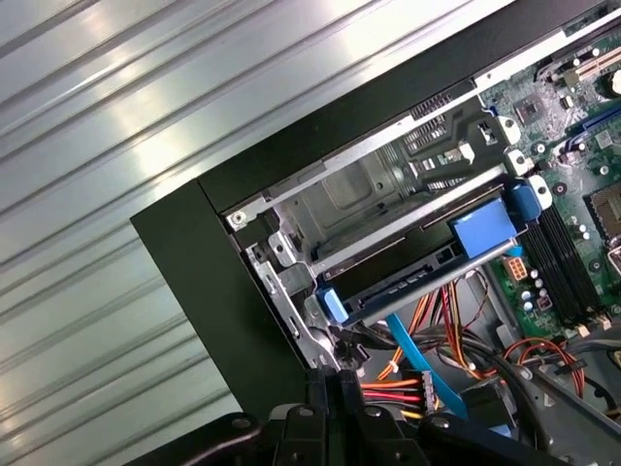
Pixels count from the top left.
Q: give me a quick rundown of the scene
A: An open black desktop computer case lies at an angle on a ridged, shiny metal surface. Inside are a metal drive cage with blue plastic parts, a green circuit board on the right and a tangle of coloured wires below. Dark gripper parts show at the bottom edge.
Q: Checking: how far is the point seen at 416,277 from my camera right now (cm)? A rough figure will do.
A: From the viewpoint of this photo, the point seen at 416,277 is 19 cm away.
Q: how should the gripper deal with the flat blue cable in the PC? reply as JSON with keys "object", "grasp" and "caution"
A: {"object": "flat blue cable", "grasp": "hold it by the connector rather than the ribbon if unplugging it", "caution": "don't yank or crease it, and keep clear of the nearby coloured wires"}
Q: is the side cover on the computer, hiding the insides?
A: No, the insides are exposed.
